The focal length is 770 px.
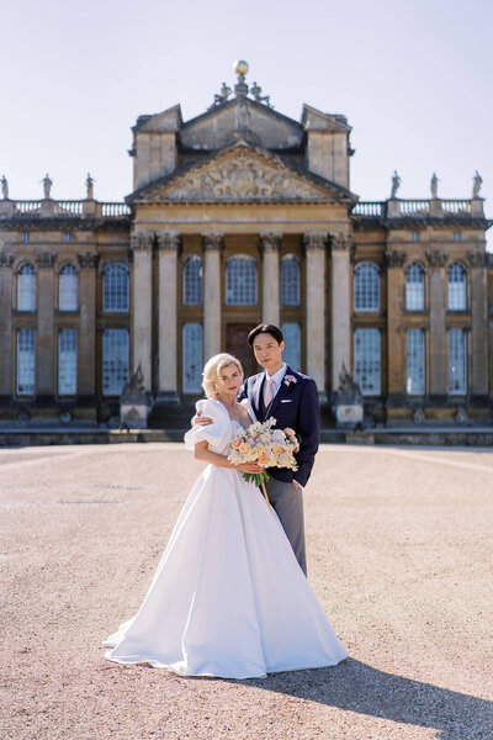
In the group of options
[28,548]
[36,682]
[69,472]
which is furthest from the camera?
[69,472]

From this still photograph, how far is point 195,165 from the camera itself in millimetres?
37344

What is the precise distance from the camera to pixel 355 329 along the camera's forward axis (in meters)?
41.9

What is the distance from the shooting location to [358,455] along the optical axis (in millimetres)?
23672

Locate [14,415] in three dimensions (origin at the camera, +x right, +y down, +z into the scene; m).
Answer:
(-12.19, 2.36, 40.41)

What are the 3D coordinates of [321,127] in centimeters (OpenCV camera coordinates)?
(386, -1254, 3988)

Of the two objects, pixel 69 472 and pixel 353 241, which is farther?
pixel 353 241

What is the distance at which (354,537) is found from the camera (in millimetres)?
10344

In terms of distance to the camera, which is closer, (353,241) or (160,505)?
(160,505)

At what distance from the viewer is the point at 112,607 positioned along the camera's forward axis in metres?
6.90

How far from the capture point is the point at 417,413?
39.9 meters

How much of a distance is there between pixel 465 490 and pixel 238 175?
25902 millimetres

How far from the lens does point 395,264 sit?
41500 mm

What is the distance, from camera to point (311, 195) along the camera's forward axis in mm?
37562

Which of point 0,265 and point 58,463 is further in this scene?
point 0,265

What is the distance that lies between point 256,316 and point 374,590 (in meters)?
32.9

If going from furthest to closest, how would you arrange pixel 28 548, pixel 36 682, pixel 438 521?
pixel 438 521
pixel 28 548
pixel 36 682

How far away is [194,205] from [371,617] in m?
32.9

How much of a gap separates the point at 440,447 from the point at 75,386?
2136 cm

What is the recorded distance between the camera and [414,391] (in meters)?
41.5

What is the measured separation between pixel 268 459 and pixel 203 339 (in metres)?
32.9

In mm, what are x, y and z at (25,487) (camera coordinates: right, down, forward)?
(-4484, 2386, 15609)

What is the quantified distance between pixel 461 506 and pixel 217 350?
2477 centimetres
